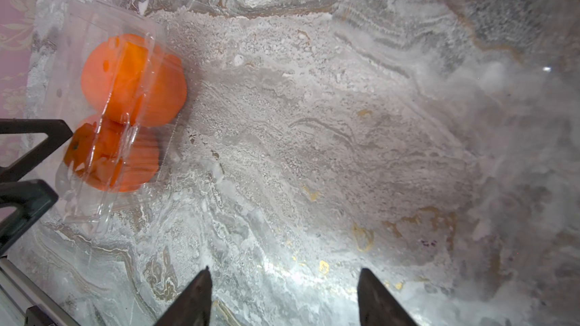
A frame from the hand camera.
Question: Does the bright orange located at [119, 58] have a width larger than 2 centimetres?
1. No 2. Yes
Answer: 2

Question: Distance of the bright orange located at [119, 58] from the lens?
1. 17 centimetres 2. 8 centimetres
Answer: 1

